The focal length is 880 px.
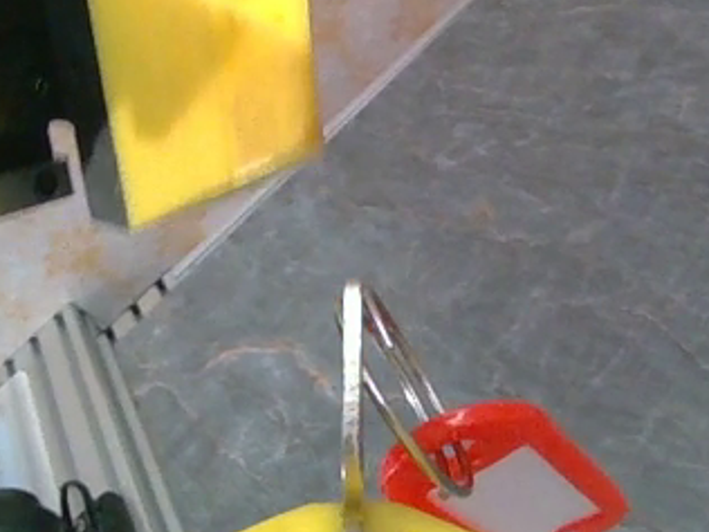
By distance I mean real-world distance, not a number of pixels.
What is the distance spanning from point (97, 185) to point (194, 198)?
3.5cm

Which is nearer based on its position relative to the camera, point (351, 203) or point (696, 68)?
point (696, 68)

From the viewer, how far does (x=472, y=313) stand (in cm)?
52.5

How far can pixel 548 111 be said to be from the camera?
57.8 cm

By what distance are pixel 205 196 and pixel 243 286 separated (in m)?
0.504

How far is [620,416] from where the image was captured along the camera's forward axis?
442 millimetres

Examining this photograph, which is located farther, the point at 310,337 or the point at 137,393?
the point at 137,393

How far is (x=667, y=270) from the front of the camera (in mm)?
469

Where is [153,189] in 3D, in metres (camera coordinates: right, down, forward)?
(-0.037, -0.014, 0.163)

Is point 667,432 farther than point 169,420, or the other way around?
point 169,420

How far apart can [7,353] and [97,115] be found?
65.8 centimetres

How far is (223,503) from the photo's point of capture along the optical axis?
0.552 meters

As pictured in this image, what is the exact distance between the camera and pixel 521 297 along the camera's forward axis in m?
0.511

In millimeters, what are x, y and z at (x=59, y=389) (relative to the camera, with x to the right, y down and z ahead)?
(-236, 98, 708)

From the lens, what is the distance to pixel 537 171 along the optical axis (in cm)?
55.5

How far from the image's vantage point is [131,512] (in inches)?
23.09

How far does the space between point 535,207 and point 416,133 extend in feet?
0.435
